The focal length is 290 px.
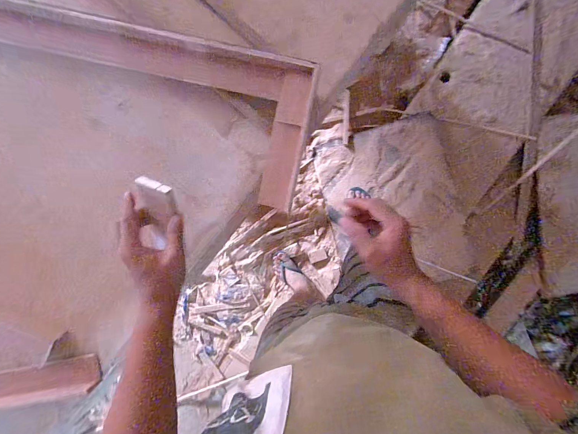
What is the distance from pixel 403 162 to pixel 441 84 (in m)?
0.434

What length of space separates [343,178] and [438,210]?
1.390 feet

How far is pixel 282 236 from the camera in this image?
4.327 ft

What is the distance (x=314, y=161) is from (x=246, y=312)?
2.568 ft

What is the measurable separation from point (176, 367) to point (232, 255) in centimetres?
57.8

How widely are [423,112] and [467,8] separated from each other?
54.2 cm

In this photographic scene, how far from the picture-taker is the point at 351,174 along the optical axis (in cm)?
130.5

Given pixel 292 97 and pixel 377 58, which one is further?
pixel 377 58

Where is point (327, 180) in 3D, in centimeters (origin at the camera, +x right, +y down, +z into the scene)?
(17.8, -16.7, 132.0)

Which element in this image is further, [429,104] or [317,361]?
[429,104]

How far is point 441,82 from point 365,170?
555 mm

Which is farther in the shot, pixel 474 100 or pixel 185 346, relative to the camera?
pixel 185 346

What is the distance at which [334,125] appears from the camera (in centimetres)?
131.1

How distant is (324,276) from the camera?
51.67 inches

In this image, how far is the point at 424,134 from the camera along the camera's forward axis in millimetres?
1261

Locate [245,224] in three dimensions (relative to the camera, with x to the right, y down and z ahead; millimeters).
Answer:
(-195, 34, 1293)

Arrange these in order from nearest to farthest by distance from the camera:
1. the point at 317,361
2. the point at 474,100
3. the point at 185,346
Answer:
the point at 317,361, the point at 474,100, the point at 185,346

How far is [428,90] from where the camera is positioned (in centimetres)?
130.3

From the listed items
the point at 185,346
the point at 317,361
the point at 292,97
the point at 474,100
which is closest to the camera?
the point at 317,361

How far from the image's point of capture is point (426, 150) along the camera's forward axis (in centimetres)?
123.8

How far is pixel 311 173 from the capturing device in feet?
4.328

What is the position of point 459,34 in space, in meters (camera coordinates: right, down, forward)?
(0.791, -0.848, 1.310)

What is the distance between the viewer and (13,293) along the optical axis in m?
0.713
